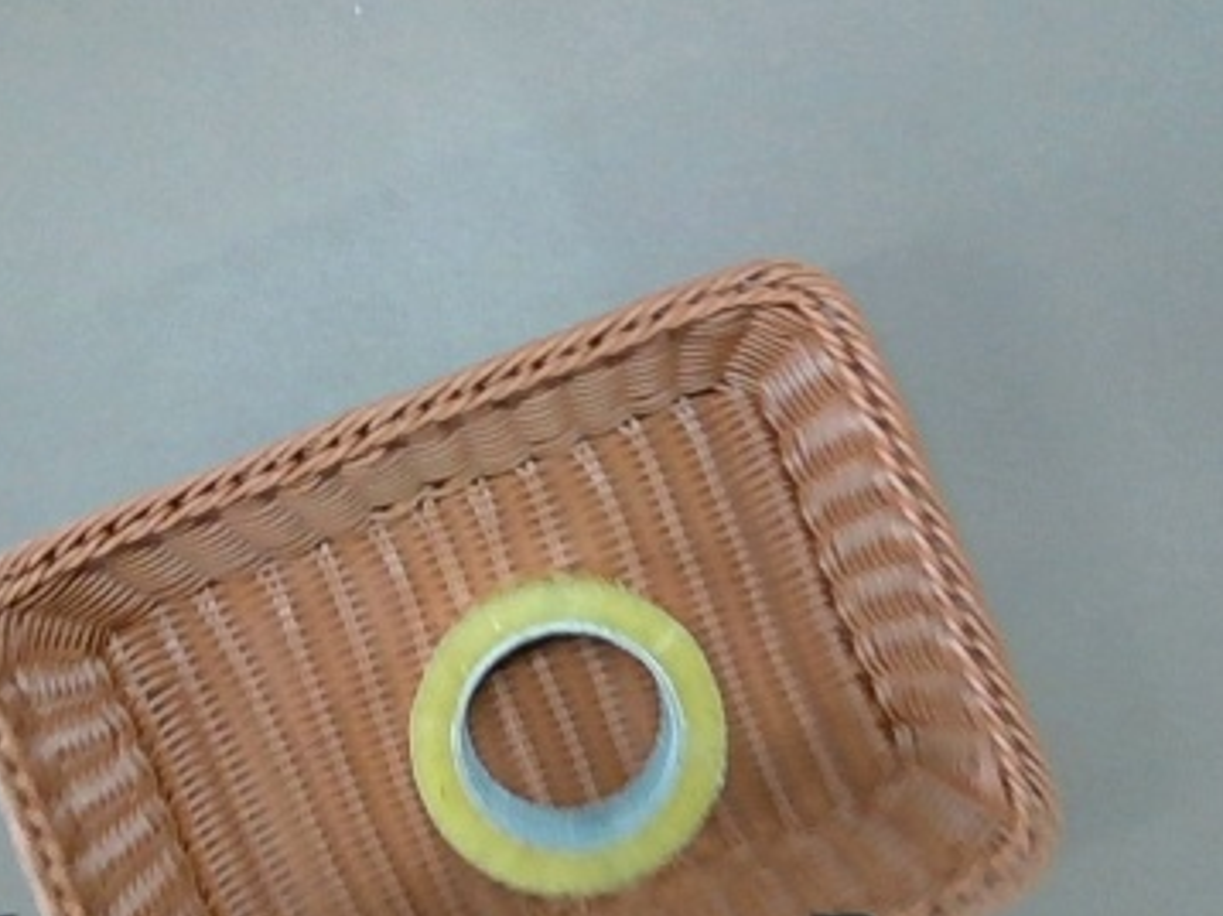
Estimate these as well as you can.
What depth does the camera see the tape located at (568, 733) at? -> ~0.517m.
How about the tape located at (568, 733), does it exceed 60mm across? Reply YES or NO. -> YES.
